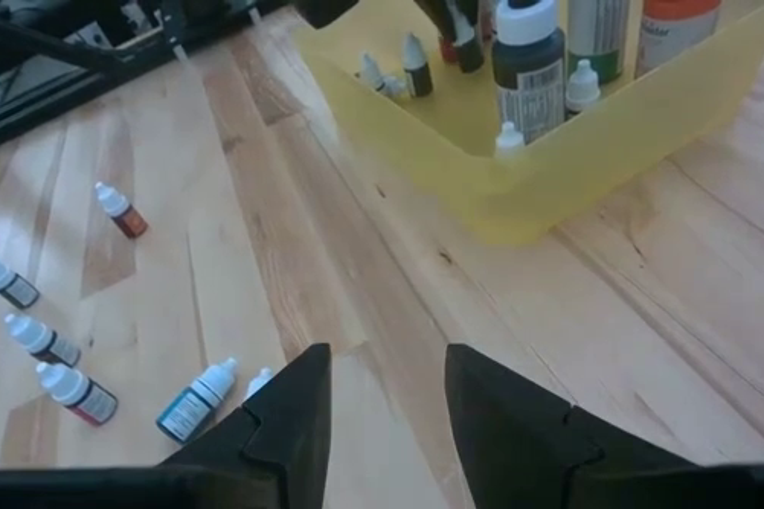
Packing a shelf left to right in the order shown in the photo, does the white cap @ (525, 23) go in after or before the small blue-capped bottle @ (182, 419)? after
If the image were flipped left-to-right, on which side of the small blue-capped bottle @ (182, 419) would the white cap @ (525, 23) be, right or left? left
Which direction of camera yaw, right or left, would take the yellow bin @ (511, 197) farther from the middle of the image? left
